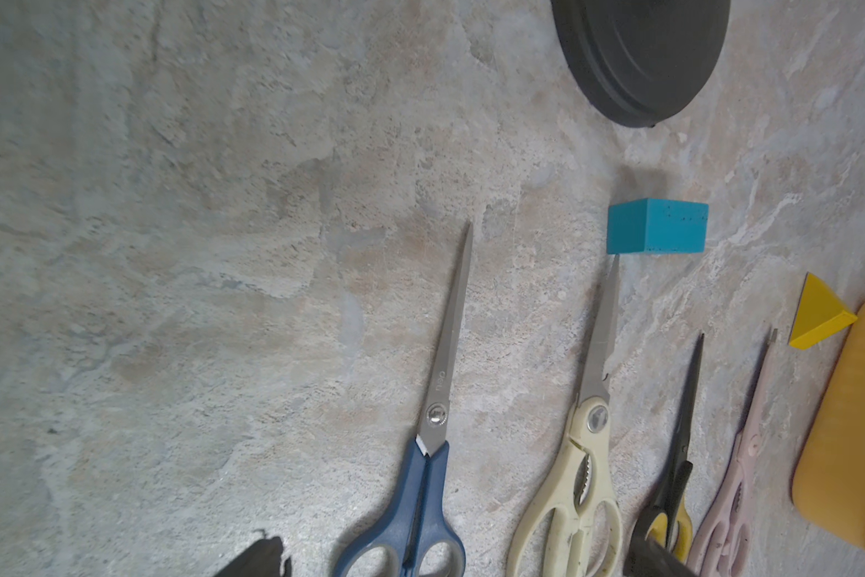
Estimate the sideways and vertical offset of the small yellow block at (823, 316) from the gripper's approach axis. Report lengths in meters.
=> right: 0.295 meters and down: 0.029 meters
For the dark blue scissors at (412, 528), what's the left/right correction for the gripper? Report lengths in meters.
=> left: 0.022 meters
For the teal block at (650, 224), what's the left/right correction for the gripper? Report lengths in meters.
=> right: 0.096 meters
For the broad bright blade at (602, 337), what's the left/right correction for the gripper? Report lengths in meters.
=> right: 0.080 meters
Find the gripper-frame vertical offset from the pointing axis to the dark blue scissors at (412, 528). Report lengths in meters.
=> down: 0.063 meters
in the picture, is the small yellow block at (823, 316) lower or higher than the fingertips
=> higher
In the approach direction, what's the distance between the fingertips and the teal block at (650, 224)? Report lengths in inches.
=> 5.0 inches
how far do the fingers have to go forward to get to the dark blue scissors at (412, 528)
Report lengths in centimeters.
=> 5.7 centimeters
